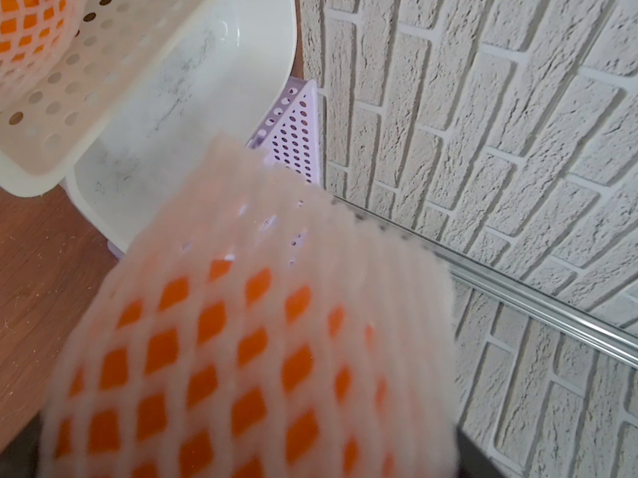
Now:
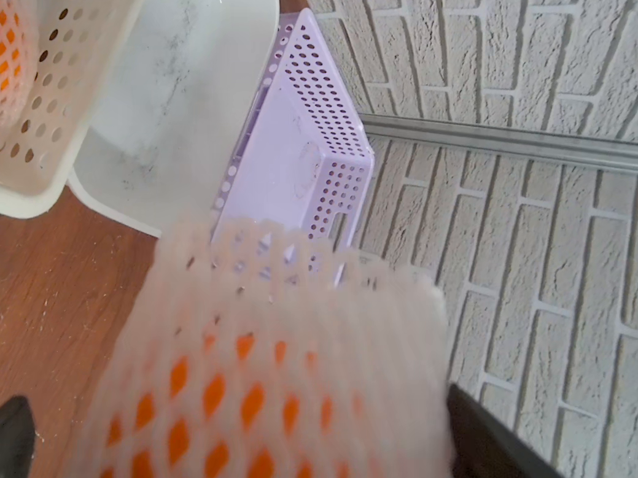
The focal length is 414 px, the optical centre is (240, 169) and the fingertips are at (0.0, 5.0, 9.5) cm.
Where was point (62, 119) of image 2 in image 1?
[82, 105]
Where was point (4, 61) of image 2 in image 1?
[47, 27]
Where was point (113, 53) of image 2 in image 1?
[157, 57]
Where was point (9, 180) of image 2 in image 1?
[7, 147]
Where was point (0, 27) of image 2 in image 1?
out of view
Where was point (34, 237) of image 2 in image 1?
out of view
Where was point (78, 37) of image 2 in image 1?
[119, 29]
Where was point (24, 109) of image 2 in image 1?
[42, 80]
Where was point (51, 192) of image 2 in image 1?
[53, 175]
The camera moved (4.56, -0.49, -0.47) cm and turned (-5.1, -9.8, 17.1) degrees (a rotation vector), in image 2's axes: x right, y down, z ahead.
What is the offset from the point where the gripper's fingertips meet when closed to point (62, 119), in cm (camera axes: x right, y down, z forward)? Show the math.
Same point in image 1: (82, 105)
Lens distortion: small
Without the rotation = (82, 105) rotated by (5.1, 9.8, -17.1) degrees = (140, 109)
Disparity in x = 140 - 62 = 78 px
Pixels from centre = 140 - 240 = -100 px
Depth = (focal length · move right - pixels from centre · move ahead) / disparity = (414 · 4.56 - (-100) · (-0.47)) / 78 = (1887.84 - 47) / 78 = 1840.84 / 78 = 23.6 cm
Right of the camera ≈ -10.2 cm
Down from the camera ≈ -2.7 cm
Offset = (right, down, depth) - fingertips = (-10.2, -2.7, 23.6) - (0.0, 5.0, 9.5) = (-10.2, -7.7, 14.1) cm
Would closing now pinch that exact spot? no
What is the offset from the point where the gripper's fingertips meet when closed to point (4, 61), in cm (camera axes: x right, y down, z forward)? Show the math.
Same point in image 1: (47, 27)
Lens distortion: small
Without the rotation = (47, 27) rotated by (5.1, 9.8, -17.1) degrees = (86, 48)
Disparity in x = 86 - 4 = 82 px
Pixels from centre = 86 - 240 = -154 px
Depth = (focal length · move right - pixels from centre · move ahead) / disparity = (414 · 4.56 - (-154) · (-0.47)) / 82 = (1887.84 - 72.38) / 82 = 1815.46 / 82 = 22.1 cm
Right of the camera ≈ -12.6 cm
Down from the camera ≈ -5.5 cm
Offset = (right, down, depth) - fingertips = (-12.6, -5.5, 22.1) - (0.0, 5.0, 9.5) = (-12.6, -10.5, 12.6) cm
Would closing now pinch that exact spot? no
